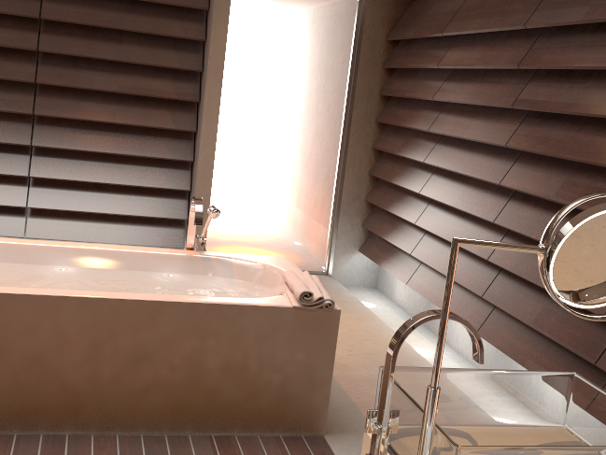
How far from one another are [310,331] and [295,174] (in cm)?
284

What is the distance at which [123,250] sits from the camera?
369cm

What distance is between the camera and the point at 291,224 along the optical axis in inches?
232

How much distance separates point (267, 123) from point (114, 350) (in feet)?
9.98

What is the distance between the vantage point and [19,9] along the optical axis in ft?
16.0

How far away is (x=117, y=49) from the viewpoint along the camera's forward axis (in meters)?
5.07

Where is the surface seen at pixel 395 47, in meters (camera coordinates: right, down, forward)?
(0.65, -1.27, 5.80)

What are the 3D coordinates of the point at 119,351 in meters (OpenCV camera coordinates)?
(-0.64, 0.44, 2.93)

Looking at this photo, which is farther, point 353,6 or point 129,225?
point 353,6

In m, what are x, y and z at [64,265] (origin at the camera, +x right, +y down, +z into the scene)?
(-1.03, 0.17, 3.61)

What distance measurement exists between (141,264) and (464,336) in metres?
1.94

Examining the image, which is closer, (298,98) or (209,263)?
(209,263)

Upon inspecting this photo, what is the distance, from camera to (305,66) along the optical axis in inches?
225

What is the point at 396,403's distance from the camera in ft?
4.64

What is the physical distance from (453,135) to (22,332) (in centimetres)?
263

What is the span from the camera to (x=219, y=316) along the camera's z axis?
300 centimetres

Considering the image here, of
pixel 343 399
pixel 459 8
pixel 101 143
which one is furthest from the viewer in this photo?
pixel 101 143

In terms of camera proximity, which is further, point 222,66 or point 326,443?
point 222,66

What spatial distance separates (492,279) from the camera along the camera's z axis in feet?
13.5

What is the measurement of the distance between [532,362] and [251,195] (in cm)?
267

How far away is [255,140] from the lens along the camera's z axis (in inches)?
225

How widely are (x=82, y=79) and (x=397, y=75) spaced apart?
6.90ft

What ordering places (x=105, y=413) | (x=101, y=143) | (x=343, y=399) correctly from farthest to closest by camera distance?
1. (x=101, y=143)
2. (x=343, y=399)
3. (x=105, y=413)
